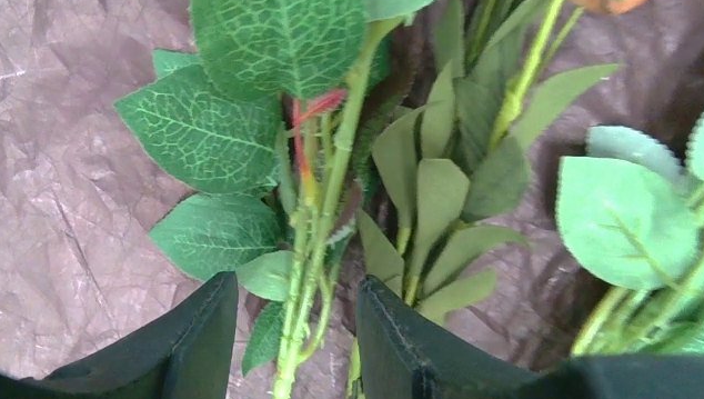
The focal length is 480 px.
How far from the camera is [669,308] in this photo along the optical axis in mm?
142

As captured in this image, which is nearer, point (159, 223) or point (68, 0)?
point (68, 0)

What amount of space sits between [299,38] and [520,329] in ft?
0.420

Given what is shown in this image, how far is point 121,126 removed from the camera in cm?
14.7

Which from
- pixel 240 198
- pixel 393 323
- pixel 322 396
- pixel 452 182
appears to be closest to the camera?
pixel 393 323

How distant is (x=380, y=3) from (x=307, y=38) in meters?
0.016

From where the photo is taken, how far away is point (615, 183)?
0.142 m

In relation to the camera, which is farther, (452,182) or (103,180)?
(103,180)

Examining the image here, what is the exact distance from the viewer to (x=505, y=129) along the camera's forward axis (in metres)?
0.124

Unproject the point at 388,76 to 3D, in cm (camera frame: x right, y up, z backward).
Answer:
(1.0, 3.4, -13.8)

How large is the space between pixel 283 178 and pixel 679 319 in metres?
0.120

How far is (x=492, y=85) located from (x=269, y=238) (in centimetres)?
7.9

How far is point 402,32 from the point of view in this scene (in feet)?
0.460

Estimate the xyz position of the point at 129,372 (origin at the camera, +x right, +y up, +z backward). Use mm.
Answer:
(-33, -25, -66)

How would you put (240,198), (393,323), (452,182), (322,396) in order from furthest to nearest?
1. (322,396)
2. (240,198)
3. (452,182)
4. (393,323)

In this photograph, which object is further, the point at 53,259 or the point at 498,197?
the point at 53,259

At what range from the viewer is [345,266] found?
0.539 feet

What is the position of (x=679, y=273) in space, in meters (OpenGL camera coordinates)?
(0.090, -0.021, -0.141)

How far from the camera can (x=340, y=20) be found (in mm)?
98

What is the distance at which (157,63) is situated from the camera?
0.461 feet

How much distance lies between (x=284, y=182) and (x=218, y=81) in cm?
3.9

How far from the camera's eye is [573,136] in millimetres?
152

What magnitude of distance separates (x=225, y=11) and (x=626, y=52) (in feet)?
0.373
